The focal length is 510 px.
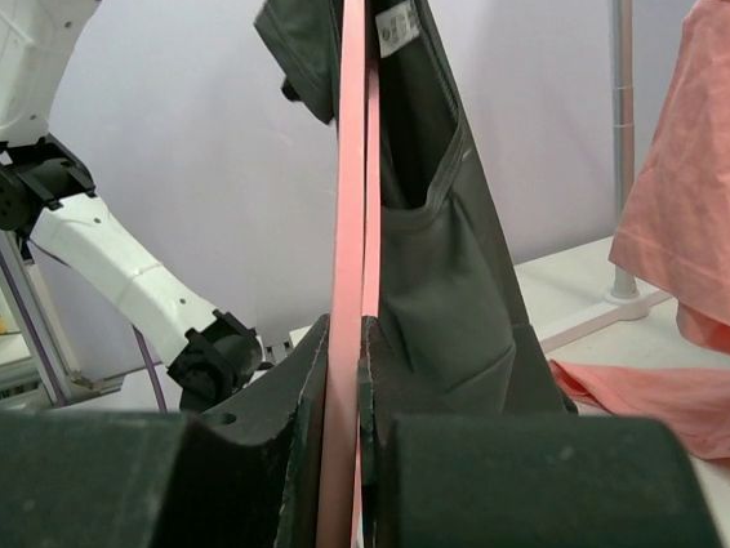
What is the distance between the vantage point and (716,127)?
295 millimetres

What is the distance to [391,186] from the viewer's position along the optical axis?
8.86 inches

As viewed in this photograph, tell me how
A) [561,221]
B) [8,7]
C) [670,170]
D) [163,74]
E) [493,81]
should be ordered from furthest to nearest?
1. [561,221]
2. [493,81]
3. [163,74]
4. [8,7]
5. [670,170]

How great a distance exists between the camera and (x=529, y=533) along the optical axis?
30 mm

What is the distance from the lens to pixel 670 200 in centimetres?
32.6

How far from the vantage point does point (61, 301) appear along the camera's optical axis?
77.1cm

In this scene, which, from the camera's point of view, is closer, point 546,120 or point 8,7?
point 8,7

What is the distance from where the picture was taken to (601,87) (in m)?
0.92

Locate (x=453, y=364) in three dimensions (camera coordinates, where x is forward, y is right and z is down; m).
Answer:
(0.248, 0.043, 0.044)

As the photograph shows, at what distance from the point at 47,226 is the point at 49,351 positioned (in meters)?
0.35

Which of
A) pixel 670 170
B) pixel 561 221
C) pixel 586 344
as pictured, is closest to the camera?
pixel 670 170

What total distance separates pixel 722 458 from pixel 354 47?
0.46 m

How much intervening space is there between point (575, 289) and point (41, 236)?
0.72 metres

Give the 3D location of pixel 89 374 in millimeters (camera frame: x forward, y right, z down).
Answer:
(812, -443, 162)

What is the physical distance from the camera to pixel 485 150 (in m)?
0.90

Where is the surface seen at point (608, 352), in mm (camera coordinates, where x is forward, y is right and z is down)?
(605, 294, 95)

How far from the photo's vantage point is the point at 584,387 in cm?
52.0

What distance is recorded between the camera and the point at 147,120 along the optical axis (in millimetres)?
744

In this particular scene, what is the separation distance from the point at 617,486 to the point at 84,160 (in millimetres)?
845

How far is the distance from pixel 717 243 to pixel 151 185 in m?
0.72

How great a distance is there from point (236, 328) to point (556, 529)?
0.53 m

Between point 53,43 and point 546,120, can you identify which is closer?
point 53,43

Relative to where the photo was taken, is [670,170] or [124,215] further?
[124,215]
